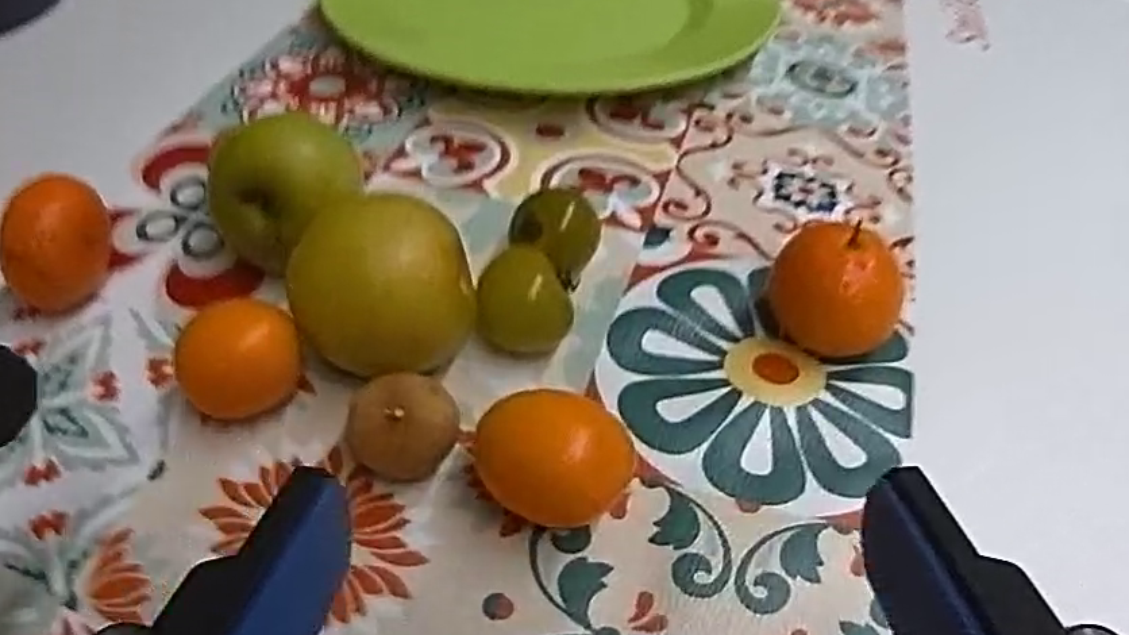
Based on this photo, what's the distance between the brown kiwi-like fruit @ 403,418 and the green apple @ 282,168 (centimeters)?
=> 8.5
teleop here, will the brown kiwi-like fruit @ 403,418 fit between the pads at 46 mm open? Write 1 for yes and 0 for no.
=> 1
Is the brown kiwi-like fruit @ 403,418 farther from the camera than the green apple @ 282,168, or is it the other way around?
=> green apple
